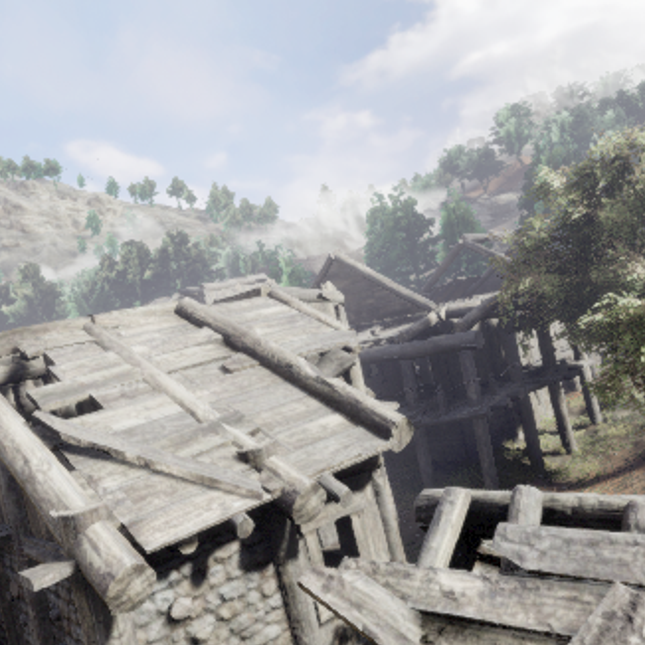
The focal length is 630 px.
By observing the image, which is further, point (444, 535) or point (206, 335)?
point (206, 335)

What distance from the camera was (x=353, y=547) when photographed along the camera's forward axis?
31.3 feet

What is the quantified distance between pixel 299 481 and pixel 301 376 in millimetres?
3030

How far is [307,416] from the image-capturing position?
9.90m

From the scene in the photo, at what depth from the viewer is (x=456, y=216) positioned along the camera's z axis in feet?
143

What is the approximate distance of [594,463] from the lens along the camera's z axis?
20.9 meters

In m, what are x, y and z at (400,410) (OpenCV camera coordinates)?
(2.71, 3.25, 22.45)

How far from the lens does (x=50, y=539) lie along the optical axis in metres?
7.81

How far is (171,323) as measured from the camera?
12776 mm

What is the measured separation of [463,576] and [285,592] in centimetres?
448

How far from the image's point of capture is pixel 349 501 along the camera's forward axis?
323 inches

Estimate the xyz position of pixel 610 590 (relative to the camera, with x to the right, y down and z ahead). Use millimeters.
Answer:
(1772, 1678, 3874)

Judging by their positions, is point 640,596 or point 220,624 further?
point 220,624

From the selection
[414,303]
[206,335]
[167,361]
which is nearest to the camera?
[167,361]

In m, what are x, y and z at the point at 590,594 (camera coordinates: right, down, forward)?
(1.69, 1.74, 3.95)

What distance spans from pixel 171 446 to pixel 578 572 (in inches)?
231

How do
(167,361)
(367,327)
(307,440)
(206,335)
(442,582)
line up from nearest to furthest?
1. (442,582)
2. (307,440)
3. (167,361)
4. (206,335)
5. (367,327)

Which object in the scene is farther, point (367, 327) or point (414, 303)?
point (367, 327)

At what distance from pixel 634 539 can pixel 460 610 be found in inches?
48.2

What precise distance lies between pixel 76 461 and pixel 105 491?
2.65 feet

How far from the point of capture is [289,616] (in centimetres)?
825

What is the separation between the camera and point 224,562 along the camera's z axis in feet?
25.8

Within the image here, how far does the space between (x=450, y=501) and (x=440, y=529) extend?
0.92ft
